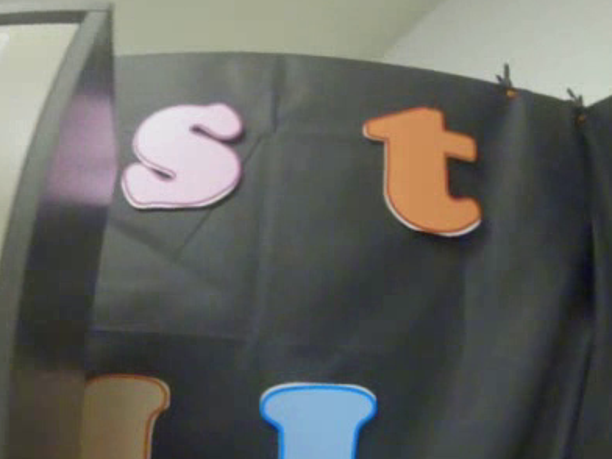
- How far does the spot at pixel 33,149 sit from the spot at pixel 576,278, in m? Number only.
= 0.741
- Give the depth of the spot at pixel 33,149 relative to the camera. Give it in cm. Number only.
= 27.5
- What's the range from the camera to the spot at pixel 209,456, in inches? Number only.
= 24.7
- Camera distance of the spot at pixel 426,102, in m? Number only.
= 0.860
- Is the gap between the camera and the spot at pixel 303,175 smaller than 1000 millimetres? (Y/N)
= Y.
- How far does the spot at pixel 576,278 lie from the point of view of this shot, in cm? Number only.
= 72.2
